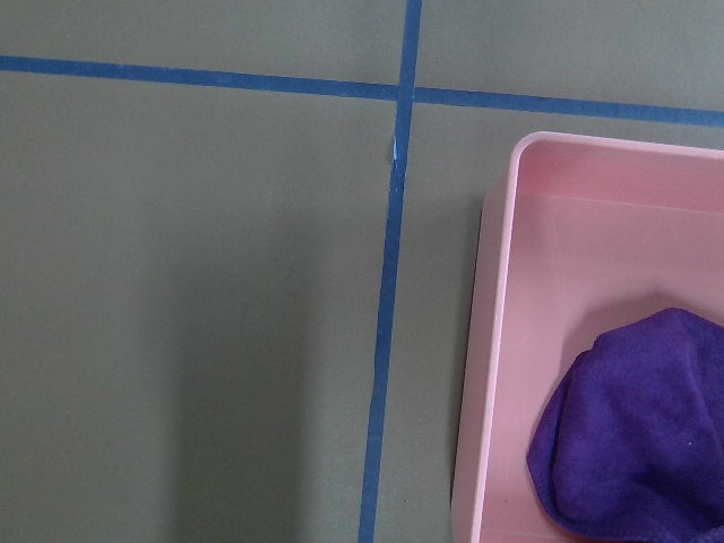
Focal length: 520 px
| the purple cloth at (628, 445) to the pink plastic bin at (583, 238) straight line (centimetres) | 13.0 |
